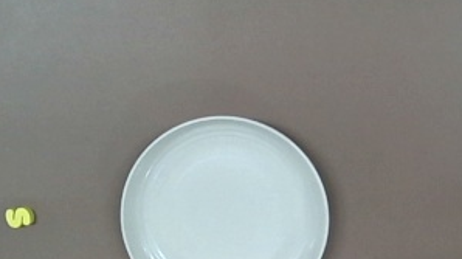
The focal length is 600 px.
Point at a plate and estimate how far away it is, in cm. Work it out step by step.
Pixel: (225, 219)
Edges: (121, 217), (327, 217)
Span in pixels = 327 - 121 = 206 px
Physical span ≈ 19.8 cm
Distance from the camera = focal length × physical span / span in pixels = 600 × 19.8 / 206 = 57.7 cm
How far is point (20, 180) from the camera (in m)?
0.597
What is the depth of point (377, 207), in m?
0.592
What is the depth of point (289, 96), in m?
0.574
